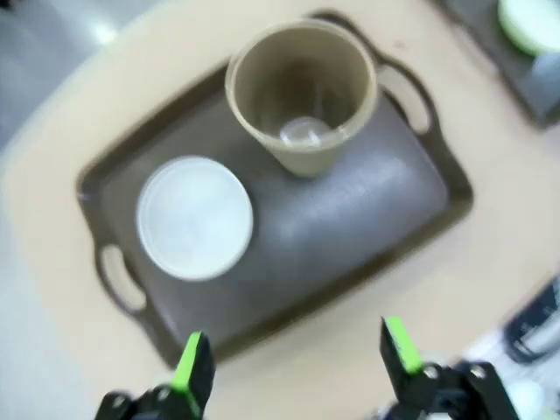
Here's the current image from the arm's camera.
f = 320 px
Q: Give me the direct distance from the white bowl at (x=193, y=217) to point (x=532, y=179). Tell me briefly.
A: The segment joining the white bowl at (x=193, y=217) and point (x=532, y=179) has a length of 44.0 cm.
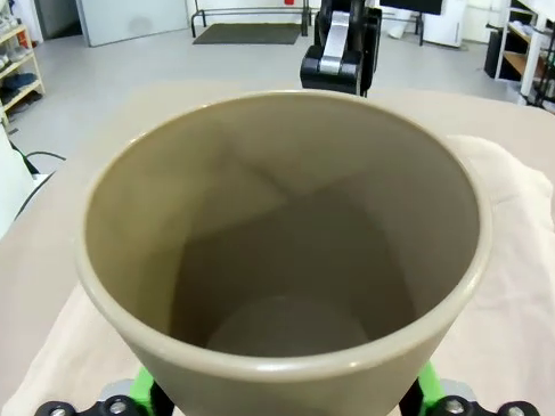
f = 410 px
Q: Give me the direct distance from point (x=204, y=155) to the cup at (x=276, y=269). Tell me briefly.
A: The segment joining point (x=204, y=155) and the cup at (x=276, y=269) has a length of 5.3 cm.
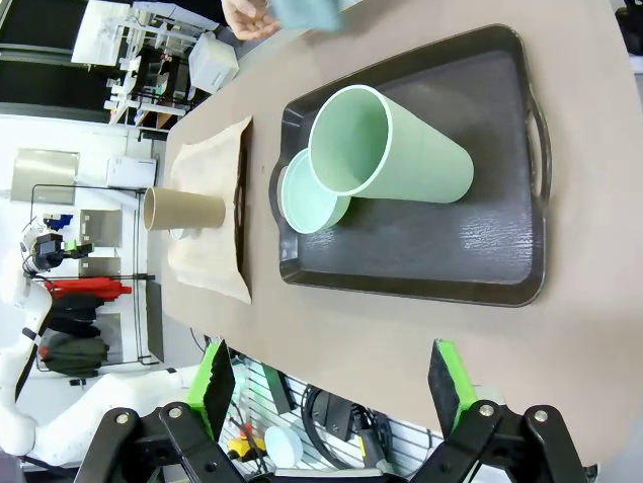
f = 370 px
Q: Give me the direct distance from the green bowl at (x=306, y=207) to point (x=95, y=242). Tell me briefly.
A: The segment joining the green bowl at (x=306, y=207) and point (x=95, y=242) has a length of 421.6 cm.
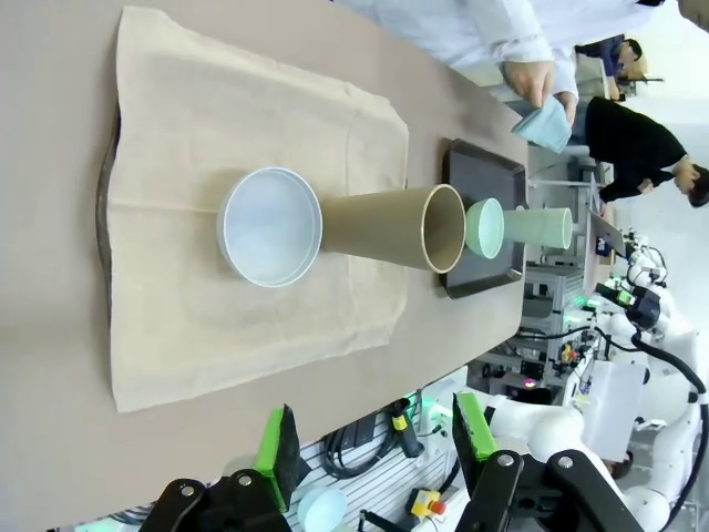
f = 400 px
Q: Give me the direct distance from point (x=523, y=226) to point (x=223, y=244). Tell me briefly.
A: The segment joining point (x=523, y=226) and point (x=223, y=244) has a length of 60.2 cm.
